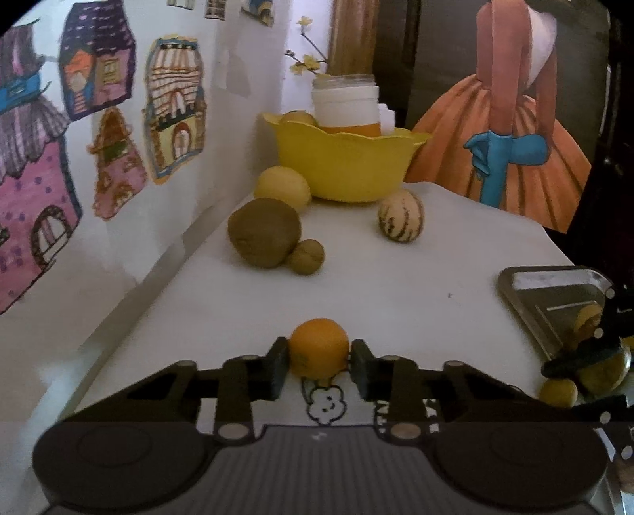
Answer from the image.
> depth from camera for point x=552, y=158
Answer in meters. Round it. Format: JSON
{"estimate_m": 0.56}
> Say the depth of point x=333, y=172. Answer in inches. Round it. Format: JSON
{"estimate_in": 12}
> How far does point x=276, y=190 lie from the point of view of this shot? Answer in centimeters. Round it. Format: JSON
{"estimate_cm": 29}
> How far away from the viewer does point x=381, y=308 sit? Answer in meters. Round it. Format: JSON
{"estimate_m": 0.21}
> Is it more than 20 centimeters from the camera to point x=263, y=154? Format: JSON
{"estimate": true}
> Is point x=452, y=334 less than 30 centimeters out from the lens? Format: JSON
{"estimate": true}
